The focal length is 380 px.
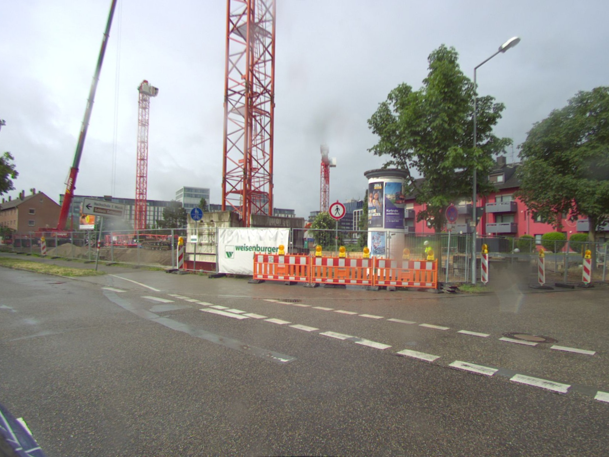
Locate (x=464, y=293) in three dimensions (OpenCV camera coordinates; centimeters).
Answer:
(552, 217, 1315)

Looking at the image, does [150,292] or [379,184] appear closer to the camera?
[150,292]

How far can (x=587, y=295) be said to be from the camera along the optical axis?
1695 centimetres

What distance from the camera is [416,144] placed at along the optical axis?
1381 cm

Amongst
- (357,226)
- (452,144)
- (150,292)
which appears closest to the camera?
(150,292)

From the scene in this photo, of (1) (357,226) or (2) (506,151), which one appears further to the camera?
(1) (357,226)

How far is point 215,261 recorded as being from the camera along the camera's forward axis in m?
18.7

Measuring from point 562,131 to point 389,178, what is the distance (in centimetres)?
1319

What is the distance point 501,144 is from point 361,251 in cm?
3925

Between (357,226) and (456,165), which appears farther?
(357,226)

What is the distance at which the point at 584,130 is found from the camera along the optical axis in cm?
2016

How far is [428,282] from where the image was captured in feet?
48.9

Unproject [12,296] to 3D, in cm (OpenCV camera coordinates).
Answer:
(-762, 171, 988)

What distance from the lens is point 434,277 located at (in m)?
15.2

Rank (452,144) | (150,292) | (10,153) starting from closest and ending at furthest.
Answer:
(150,292) < (452,144) < (10,153)

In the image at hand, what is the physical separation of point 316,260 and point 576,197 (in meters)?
15.3

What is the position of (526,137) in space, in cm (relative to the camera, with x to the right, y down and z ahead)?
(1458, -581, 2491)

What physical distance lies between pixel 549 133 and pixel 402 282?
15096mm

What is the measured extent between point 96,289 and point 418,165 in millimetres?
13246

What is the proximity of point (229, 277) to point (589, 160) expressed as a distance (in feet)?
66.5

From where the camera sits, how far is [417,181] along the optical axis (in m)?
16.1

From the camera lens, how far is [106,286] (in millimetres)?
12955

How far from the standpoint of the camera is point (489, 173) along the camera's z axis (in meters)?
16.1
